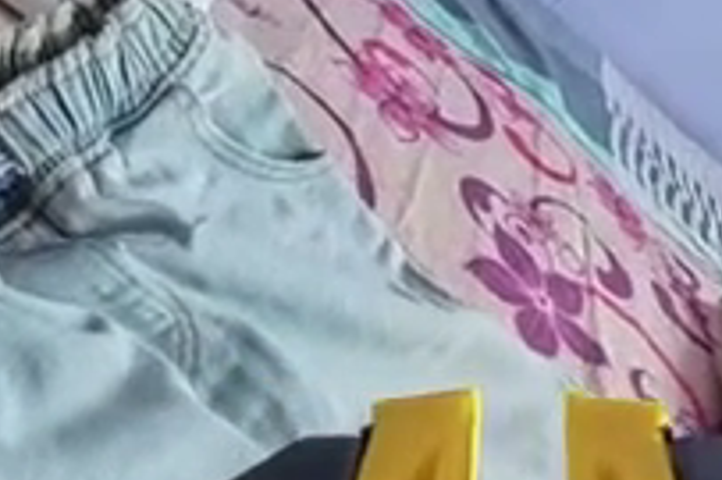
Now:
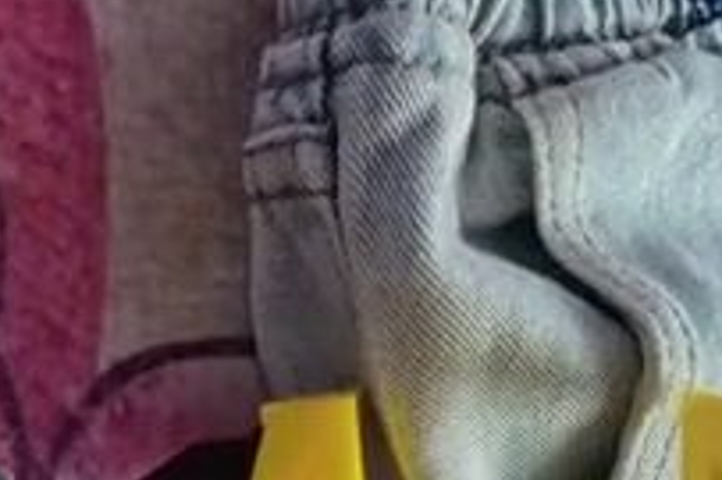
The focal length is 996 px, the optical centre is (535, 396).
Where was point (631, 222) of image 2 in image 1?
out of view
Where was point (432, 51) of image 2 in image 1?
out of view
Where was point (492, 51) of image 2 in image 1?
out of view
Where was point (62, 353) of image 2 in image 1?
out of view
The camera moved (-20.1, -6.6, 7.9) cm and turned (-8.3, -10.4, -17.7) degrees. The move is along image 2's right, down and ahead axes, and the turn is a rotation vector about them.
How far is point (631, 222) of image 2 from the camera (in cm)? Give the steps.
Same point in image 1: out of view, so can't triangulate
Depth by eye ≈ 24.8 cm
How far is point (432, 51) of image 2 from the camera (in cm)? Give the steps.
Same point in image 1: out of view, so can't triangulate
Depth by eye ≈ 18.1 cm
